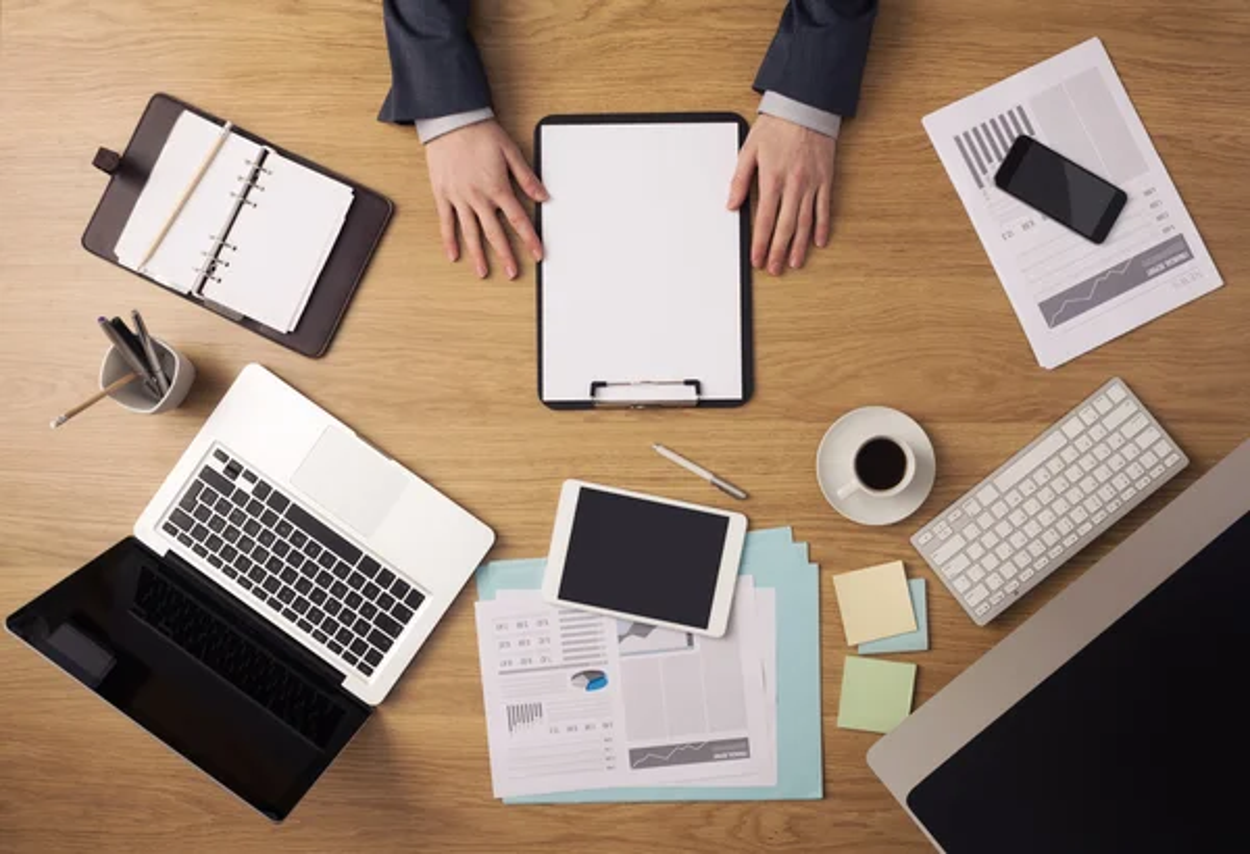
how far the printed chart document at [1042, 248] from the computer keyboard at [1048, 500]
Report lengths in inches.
10.6 inches.
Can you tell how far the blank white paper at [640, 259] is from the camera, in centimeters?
164.1 centimeters.
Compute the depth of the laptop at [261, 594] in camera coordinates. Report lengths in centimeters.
164.7 centimeters.
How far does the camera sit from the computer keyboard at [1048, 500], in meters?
1.613 meters.
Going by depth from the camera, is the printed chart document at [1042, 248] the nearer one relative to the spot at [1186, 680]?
No.
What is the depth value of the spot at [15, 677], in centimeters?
168.4 centimeters.
